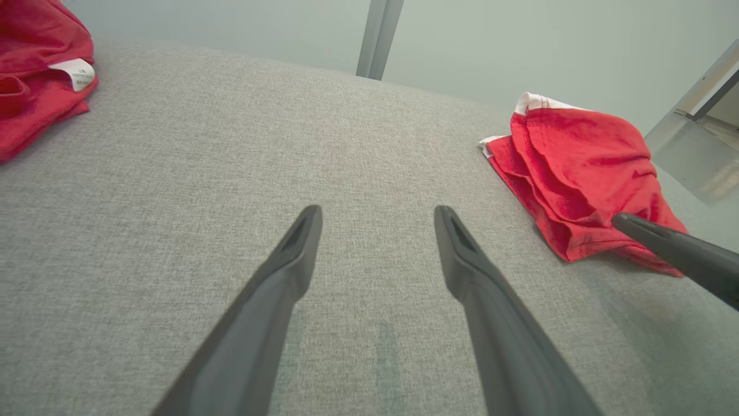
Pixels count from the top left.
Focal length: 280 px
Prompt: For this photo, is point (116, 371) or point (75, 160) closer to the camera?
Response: point (116, 371)

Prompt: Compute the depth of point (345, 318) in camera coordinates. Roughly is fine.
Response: about 15 cm

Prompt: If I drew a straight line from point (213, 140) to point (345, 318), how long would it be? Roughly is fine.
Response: about 16 cm

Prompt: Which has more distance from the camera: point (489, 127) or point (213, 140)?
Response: point (489, 127)

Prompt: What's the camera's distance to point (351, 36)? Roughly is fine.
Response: about 62 cm

